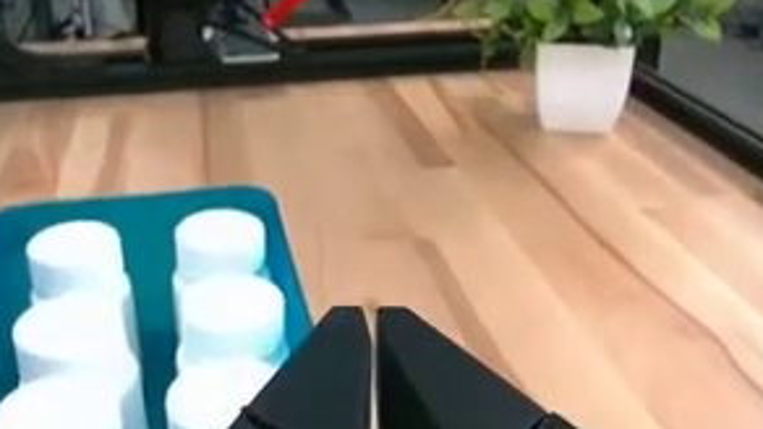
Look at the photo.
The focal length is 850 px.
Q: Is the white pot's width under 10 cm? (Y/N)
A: Y
